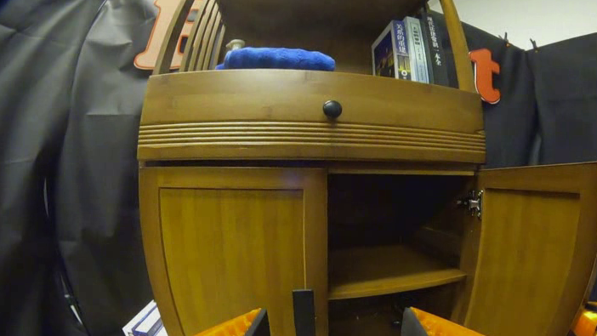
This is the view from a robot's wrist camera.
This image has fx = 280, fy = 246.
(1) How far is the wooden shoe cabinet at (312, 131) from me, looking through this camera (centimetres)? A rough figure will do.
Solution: 34 centimetres.
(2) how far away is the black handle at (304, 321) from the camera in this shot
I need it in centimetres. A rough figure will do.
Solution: 33 centimetres.
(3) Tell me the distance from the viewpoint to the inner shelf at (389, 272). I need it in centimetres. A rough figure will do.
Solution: 43 centimetres.
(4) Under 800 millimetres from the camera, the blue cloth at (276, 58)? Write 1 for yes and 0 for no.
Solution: 1
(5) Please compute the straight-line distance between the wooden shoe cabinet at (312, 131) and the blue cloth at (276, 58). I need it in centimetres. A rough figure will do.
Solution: 15 centimetres.
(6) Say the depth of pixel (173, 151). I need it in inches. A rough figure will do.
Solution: 13 inches.
